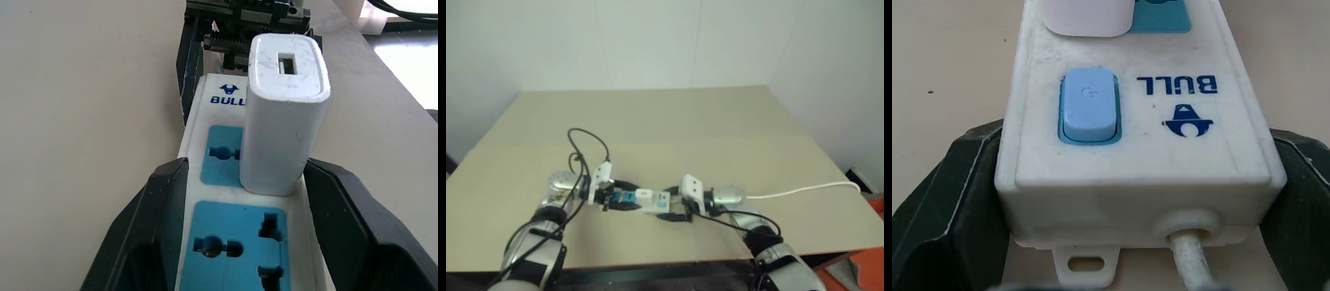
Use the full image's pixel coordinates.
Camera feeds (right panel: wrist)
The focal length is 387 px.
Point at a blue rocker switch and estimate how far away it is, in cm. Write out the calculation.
Position in the image: (1088, 105)
Edge pixels: (1060, 106), (1118, 106)
Size in pixels = 1118 - 1060 = 58 px
Physical size ~ 1.2 cm
Depth = focal length * physical size / size in pixels = 387 * 1.2 / 58 = 8.0 cm
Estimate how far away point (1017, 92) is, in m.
0.084
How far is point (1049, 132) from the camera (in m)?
0.076
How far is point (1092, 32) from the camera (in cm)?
9.4
